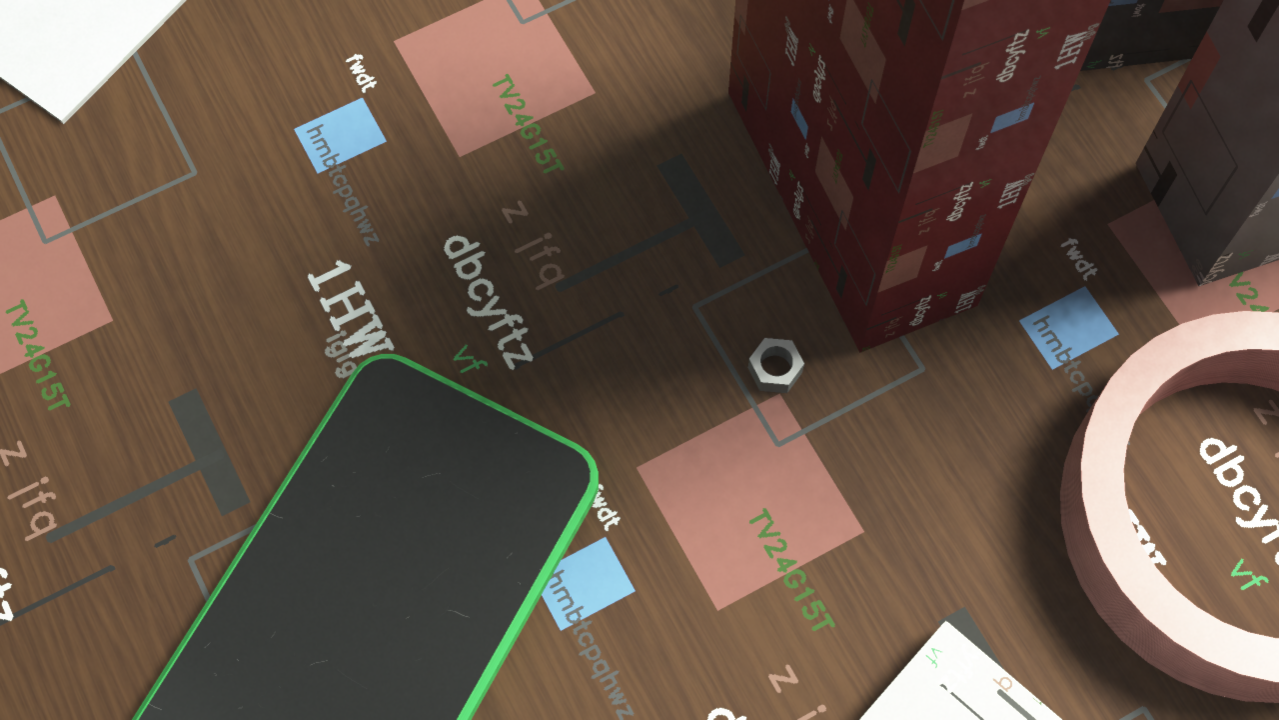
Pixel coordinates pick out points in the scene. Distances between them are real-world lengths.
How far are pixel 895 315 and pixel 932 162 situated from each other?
0.284 feet

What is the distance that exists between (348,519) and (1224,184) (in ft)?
0.793

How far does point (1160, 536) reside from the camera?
17.75 inches

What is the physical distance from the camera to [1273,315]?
448 millimetres

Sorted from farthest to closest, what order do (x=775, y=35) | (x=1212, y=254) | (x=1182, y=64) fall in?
(x=1182, y=64), (x=1212, y=254), (x=775, y=35)

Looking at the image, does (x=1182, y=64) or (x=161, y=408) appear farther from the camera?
(x=1182, y=64)

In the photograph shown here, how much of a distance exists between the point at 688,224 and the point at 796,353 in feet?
0.168

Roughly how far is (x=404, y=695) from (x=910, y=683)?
0.126 meters

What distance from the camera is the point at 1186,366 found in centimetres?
44.3

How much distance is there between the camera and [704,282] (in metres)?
0.479

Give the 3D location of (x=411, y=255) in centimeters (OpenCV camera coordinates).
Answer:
(-6.4, -2.9, 48.3)

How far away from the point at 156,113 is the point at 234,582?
0.481ft

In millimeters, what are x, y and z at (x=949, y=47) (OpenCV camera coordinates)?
(59, -59, 328)

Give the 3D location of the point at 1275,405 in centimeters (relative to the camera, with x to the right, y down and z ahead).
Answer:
(17.1, 1.2, 46.4)

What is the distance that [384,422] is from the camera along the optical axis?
45.5 cm

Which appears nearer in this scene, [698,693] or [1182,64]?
[698,693]

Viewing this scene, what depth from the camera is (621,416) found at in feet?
1.523

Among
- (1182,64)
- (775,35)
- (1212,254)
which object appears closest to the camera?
(775,35)

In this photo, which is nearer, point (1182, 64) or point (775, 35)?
point (775, 35)

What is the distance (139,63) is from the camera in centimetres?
50.6

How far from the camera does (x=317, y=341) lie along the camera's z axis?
473 millimetres

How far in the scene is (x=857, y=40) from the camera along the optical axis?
0.376m

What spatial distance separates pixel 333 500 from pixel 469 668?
0.057 meters
